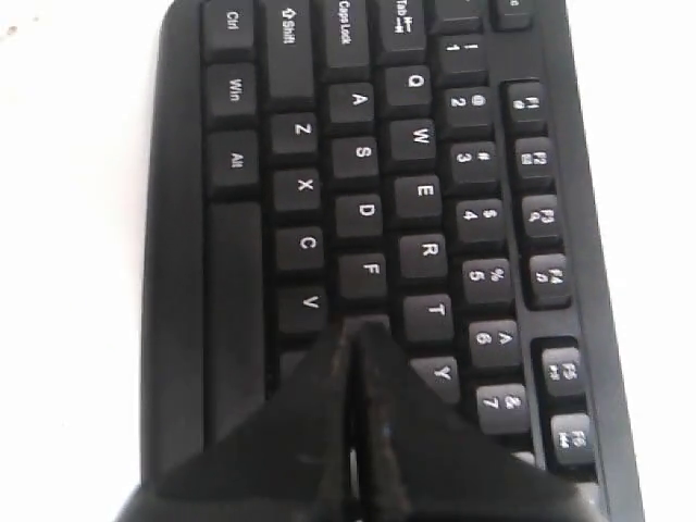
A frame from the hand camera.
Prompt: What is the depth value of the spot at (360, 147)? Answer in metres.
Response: 0.172 metres

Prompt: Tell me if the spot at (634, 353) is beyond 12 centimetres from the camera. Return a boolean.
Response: True

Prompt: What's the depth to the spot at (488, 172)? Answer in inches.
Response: 6.7 inches

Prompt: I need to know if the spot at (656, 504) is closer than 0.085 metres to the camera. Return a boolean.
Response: False

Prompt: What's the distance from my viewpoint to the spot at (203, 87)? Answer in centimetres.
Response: 18.0 centimetres

